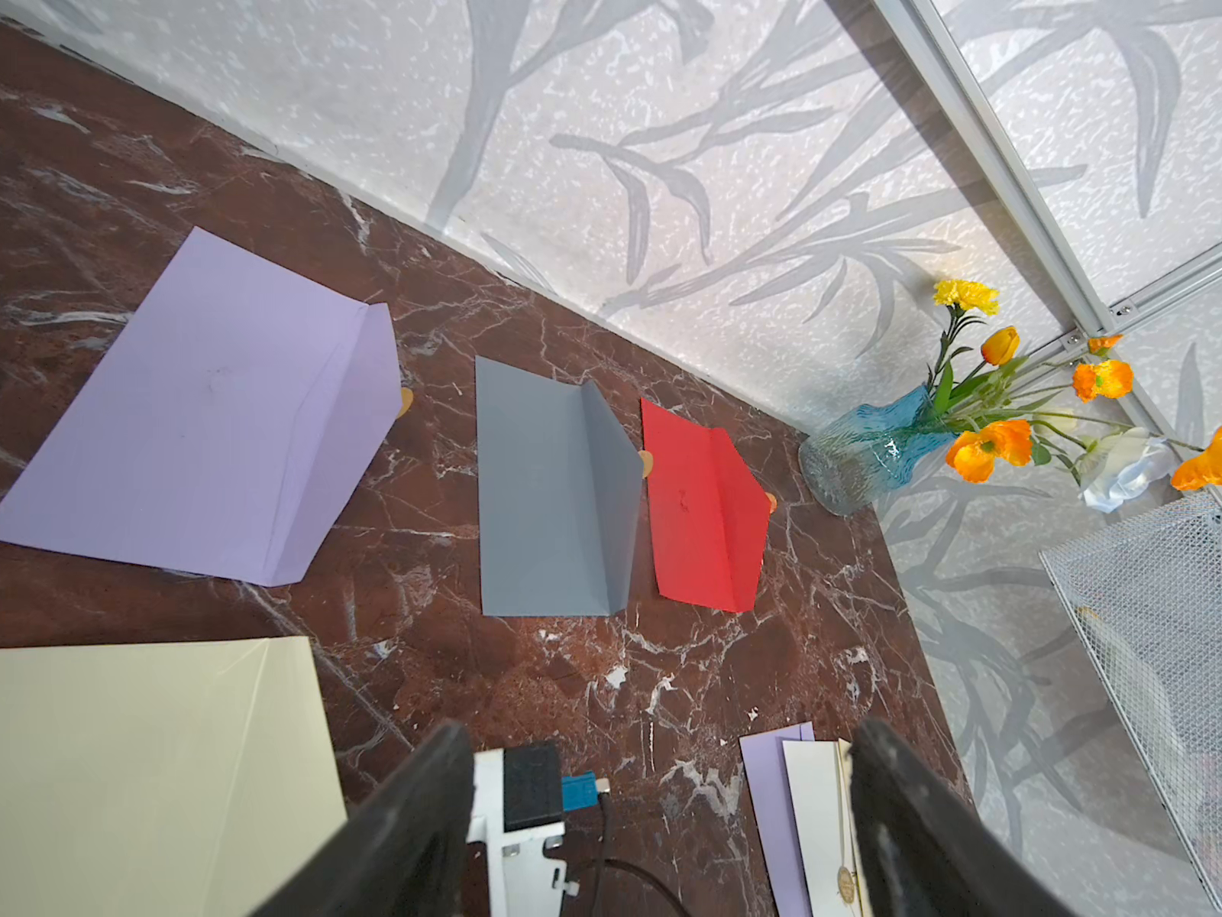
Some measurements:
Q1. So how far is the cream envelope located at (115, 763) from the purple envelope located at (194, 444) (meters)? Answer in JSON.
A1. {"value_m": 0.153}

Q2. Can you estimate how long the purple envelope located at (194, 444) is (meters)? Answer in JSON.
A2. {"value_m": 0.213}

